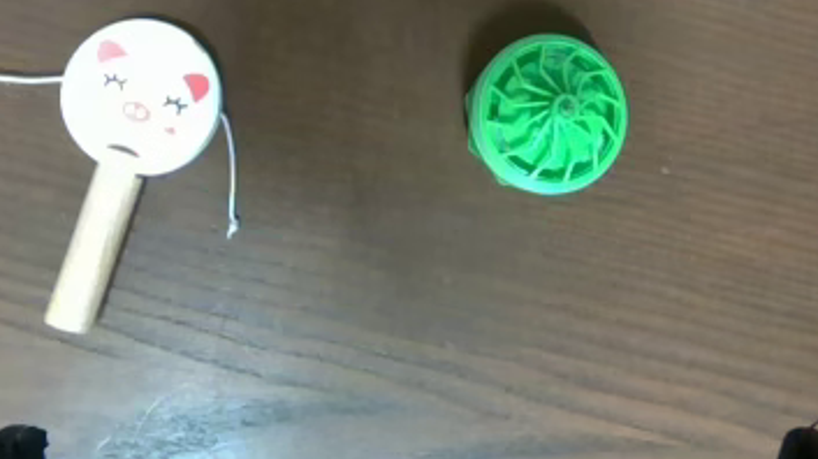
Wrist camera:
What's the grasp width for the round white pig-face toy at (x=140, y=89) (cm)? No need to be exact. Probably around 5 centimetres.
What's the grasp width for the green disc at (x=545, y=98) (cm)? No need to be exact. Probably around 5 centimetres.
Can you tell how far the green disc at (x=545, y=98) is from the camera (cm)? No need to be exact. Approximately 24 centimetres.
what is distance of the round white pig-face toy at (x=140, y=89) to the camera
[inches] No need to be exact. About 9 inches from the camera.
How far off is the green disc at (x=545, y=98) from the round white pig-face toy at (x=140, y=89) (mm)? They're about 129 millimetres apart.
